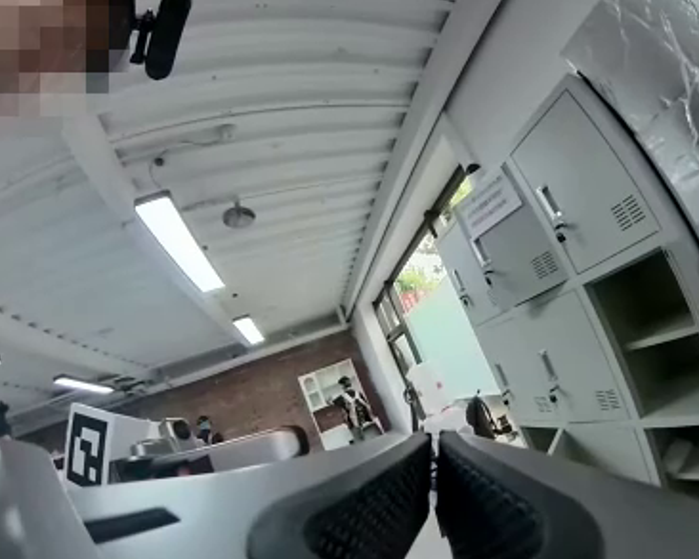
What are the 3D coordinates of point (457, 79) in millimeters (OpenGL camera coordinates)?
(565, 1212, -1442)

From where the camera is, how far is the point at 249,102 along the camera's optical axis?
151.2 cm

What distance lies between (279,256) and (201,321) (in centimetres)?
170.3

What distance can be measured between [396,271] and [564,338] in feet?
10.613

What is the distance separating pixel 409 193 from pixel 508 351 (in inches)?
66.46

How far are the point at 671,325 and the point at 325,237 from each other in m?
2.994

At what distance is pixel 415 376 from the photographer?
241.6 cm

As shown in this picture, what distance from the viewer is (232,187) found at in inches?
82.03

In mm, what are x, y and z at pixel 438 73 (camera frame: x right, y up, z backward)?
(440, 1212, -1427)

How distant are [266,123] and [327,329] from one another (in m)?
4.091

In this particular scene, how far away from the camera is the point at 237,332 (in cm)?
424.2

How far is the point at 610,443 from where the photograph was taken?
560mm

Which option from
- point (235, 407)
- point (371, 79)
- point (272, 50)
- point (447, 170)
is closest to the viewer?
point (272, 50)

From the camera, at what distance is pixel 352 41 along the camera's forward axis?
131.4 cm

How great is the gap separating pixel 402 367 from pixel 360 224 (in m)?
2.541

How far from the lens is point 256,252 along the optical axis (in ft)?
9.847

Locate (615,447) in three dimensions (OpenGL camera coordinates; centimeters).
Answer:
(76.4, -52.6, -54.1)

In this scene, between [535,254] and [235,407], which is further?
[235,407]

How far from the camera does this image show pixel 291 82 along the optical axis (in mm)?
1477

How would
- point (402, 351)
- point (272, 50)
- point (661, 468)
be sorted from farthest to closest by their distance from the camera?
point (402, 351), point (272, 50), point (661, 468)

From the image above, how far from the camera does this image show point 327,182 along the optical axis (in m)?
2.357

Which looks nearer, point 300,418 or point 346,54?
point 346,54
